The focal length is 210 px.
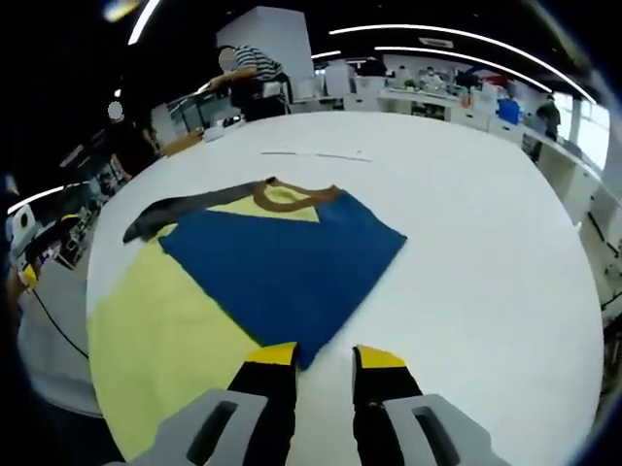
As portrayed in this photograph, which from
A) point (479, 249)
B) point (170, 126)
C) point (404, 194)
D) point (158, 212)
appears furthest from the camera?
point (170, 126)

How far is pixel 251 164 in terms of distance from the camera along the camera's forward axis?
426 millimetres

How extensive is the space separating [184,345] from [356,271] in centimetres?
16.7

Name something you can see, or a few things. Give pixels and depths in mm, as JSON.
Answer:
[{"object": "tabletop", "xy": [486, 262], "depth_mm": 156}, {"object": "blue folded panel", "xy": [277, 267], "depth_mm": 182}, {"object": "yellow garment", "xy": [160, 335], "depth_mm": 148}]

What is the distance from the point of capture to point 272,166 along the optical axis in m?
0.39

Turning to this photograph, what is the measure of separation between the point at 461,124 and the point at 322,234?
214.9cm

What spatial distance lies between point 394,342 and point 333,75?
257.9cm

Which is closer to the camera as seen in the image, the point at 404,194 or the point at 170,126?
the point at 404,194

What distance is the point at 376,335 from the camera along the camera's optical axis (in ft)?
0.44

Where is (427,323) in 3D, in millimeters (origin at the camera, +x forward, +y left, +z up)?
(132, -78, -54)

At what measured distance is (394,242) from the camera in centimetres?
18.4

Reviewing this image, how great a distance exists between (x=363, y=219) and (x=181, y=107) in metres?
5.81

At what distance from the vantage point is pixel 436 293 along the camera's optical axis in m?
0.15

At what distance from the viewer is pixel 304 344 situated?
131mm

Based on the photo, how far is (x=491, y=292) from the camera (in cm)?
13.4

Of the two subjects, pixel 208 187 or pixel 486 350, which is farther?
pixel 208 187

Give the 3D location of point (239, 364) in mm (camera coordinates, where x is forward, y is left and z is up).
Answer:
(128, 61, -84)

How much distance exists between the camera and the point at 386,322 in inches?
5.49
